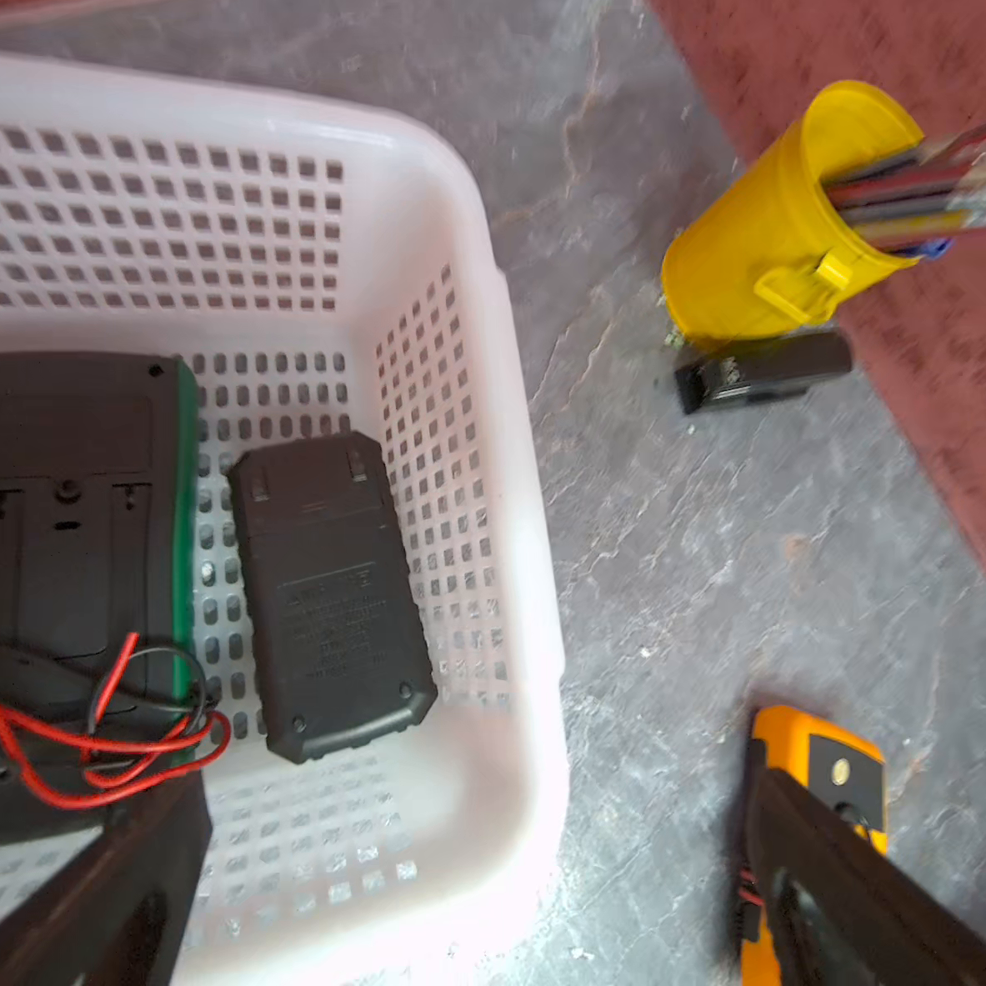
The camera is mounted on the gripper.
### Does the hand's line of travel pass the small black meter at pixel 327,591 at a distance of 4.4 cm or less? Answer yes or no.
No

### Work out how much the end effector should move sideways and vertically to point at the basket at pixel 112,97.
Left: 12.0 cm and up: 11.0 cm

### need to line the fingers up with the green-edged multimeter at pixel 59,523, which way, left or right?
Left

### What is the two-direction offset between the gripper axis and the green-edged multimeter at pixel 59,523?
Left: 15.7 cm and down: 2.1 cm

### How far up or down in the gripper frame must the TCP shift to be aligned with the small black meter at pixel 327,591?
Down: 4.8 cm

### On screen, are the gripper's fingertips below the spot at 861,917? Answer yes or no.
No

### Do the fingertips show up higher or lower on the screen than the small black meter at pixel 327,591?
Lower

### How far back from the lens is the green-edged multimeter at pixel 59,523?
21.2 cm

